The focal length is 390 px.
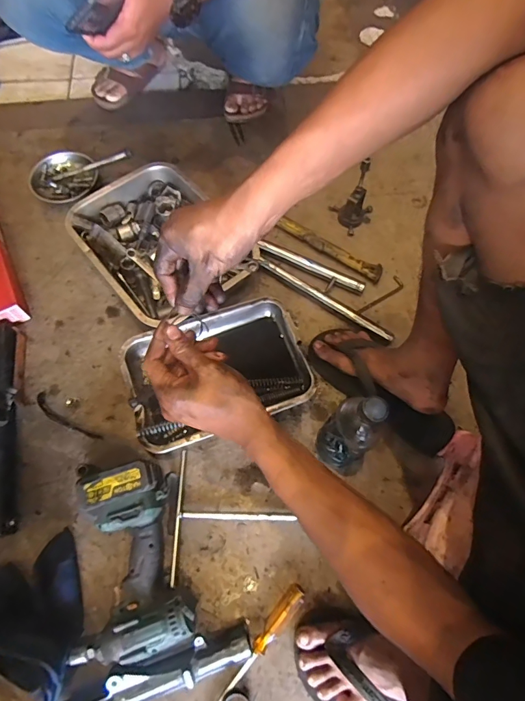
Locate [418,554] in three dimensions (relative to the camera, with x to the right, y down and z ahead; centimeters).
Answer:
(13.7, 17.8, 34.3)

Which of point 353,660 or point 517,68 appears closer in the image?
point 517,68

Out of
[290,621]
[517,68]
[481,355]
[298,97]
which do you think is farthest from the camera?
[298,97]

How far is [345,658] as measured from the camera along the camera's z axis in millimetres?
507

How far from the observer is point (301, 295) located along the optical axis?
2.568 ft

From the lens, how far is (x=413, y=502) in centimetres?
62.7

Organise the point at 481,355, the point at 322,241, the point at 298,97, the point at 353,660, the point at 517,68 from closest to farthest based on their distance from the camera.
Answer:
1. the point at 517,68
2. the point at 481,355
3. the point at 353,660
4. the point at 322,241
5. the point at 298,97

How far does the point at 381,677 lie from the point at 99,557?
42.3 cm

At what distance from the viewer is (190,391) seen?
345 mm

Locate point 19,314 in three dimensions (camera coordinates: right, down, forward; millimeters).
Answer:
(-454, -67, 731)

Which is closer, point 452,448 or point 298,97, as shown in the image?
point 452,448

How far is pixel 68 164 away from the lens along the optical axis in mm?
904

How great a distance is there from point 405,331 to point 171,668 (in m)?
0.645

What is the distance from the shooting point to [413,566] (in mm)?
331

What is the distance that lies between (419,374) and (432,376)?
0.019 metres

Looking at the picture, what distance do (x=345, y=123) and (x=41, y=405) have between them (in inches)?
26.00

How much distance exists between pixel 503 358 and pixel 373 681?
0.437 meters

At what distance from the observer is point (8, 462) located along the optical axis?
651 millimetres

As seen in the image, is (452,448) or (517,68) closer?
(517,68)

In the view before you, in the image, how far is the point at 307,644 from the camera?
0.531m

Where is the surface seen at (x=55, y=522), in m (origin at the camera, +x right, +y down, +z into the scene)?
(-0.324, 0.269, 0.613)

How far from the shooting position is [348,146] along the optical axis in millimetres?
299

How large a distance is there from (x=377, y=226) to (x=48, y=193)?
0.749 m
